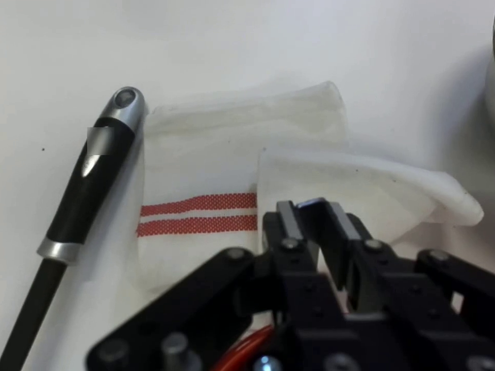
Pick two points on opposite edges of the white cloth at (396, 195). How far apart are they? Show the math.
Actual size ≈ 13.3 cm
Endpoints: (257, 184), (478, 203)
Size in the image = sqrt((478 - 257)^2 + (203 - 184)^2) = 222 px
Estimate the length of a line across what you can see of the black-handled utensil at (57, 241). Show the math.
Actual size ≈ 17.5 cm
Endpoints: (8, 337), (137, 89)
Size in the image = sqrt((137 - 8)^2 + (337 - 89)^2) = 280 px
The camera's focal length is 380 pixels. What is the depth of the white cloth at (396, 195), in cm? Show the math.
Depth = focal length * actual size / size in the image = 380 * 13.3 / 222 = 22.8 cm
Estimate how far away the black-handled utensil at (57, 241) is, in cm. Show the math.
Depth = focal length * actual size / size in the image = 380 * 17.5 / 280 = 23.8 cm
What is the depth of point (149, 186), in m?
0.245
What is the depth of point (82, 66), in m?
0.290
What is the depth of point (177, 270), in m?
0.222
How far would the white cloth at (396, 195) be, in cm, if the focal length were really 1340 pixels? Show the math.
Depth = focal length * actual size / size in the image = 1340 * 13.3 / 222 = 80.3 cm
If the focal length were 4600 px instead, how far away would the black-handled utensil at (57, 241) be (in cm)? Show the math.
Depth = focal length * actual size / size in the image = 4600 * 17.5 / 280 = 287.5 cm
